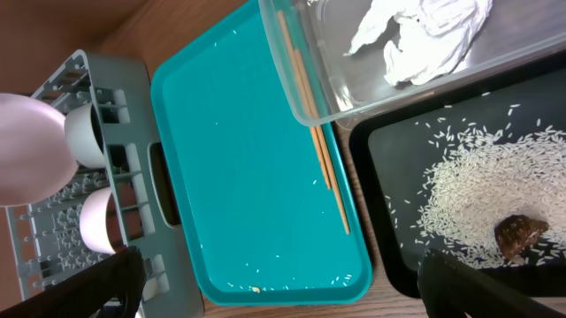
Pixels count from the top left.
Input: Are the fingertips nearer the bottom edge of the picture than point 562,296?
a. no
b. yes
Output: a. no
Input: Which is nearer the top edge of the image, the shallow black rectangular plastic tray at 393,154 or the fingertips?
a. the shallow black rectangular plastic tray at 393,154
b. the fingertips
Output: a. the shallow black rectangular plastic tray at 393,154
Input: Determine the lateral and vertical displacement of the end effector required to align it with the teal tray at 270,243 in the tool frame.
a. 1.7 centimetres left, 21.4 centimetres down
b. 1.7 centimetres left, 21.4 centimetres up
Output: a. 1.7 centimetres left, 21.4 centimetres down
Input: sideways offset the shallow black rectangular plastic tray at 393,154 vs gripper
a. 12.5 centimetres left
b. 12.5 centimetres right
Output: b. 12.5 centimetres right
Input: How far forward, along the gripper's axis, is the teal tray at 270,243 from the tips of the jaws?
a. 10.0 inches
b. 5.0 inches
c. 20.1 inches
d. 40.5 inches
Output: a. 10.0 inches
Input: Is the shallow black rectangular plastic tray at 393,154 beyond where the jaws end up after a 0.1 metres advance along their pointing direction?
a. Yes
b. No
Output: a. Yes
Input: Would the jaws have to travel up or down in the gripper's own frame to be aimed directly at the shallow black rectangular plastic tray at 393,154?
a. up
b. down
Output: b. down
